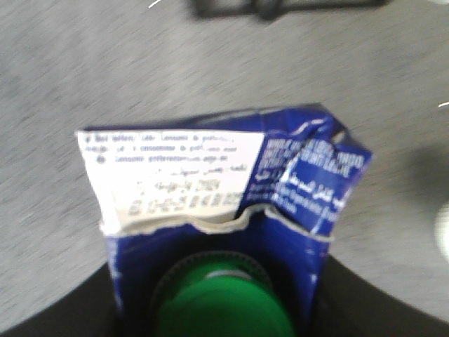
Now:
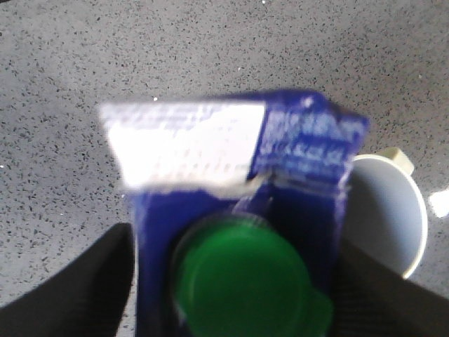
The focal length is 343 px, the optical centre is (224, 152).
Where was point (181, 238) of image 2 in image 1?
on the gripper
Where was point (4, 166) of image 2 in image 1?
hidden
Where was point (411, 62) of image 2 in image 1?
out of view
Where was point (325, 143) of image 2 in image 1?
moved
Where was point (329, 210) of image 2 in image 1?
on the gripper
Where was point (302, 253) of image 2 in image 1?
on the gripper
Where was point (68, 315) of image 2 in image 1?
on the gripper
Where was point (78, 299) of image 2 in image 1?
on the gripper
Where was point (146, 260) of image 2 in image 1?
on the gripper
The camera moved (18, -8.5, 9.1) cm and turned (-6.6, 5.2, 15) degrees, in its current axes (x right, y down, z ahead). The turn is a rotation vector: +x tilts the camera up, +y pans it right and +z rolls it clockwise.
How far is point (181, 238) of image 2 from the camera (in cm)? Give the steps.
Same point in image 1: it moves with the camera, so can't triangulate
Depth by eye ≈ 9.2 cm
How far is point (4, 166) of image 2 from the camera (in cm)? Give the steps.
Same point in image 1: hidden, so can't triangulate
Depth by eye ≈ 25.4 cm
